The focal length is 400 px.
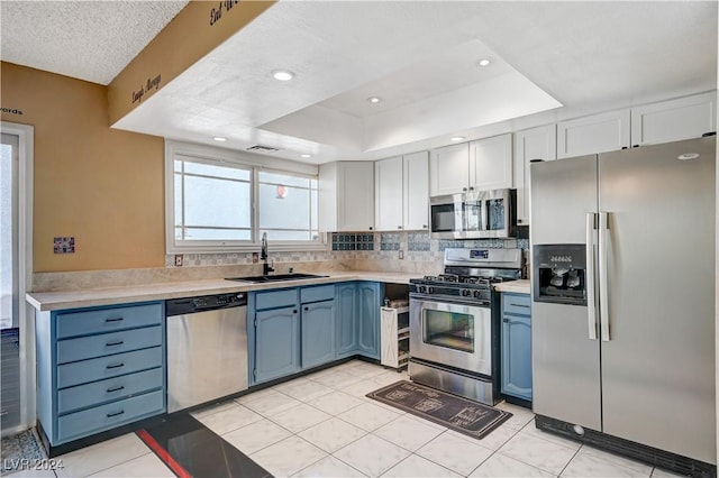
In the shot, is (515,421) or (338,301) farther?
(338,301)

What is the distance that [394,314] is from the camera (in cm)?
381

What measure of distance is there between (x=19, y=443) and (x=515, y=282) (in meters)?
3.63

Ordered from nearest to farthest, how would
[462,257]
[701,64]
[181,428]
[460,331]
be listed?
[701,64]
[181,428]
[460,331]
[462,257]

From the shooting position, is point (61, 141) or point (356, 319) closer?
point (61, 141)

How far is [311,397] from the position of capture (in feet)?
10.6

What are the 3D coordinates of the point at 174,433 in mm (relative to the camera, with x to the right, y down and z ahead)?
(-1222, 1289, 2662)

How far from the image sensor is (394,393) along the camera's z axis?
329cm

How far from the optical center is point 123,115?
2.89 m

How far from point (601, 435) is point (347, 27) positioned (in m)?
2.64

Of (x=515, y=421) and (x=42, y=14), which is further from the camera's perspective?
(x=515, y=421)

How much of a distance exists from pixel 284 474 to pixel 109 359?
1343mm

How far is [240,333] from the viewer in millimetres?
3211

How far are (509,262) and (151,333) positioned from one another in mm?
2919

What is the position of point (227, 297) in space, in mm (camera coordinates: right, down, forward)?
(-1030, 460, 3143)

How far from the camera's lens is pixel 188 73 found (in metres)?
2.17

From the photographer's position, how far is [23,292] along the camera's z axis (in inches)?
110

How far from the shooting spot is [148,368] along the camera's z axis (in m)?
2.73

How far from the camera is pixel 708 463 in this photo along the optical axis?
205cm

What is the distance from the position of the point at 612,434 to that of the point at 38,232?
3.93 metres

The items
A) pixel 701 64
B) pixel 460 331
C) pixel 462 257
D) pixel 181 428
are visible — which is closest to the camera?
pixel 701 64

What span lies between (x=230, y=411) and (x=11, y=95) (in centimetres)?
267

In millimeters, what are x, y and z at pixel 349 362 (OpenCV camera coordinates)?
(-98, 1268, 4113)
